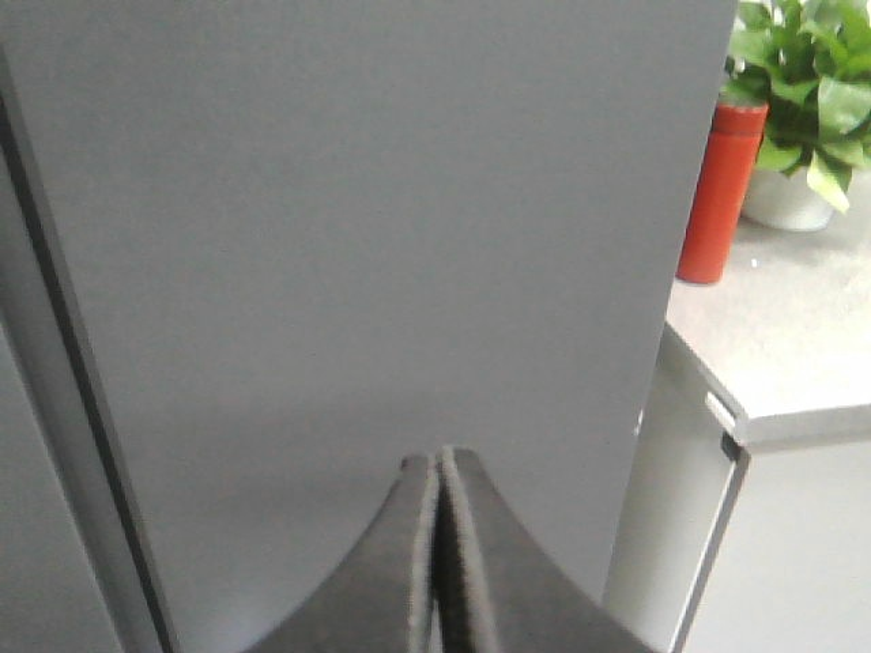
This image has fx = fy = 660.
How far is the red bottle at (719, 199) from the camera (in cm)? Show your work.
Physical size ~ 22.5 cm
Endpoints: (698, 283), (743, 106)
Size in pixels = sqrt((743 - 698)**2 + (283 - 106)**2) = 183 px
Distance = focal length * physical size / size in pixels = 660 * 22.5 / 183 = 81.1 cm
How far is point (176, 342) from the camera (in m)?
0.493
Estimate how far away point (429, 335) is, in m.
0.529
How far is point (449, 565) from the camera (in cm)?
9.4
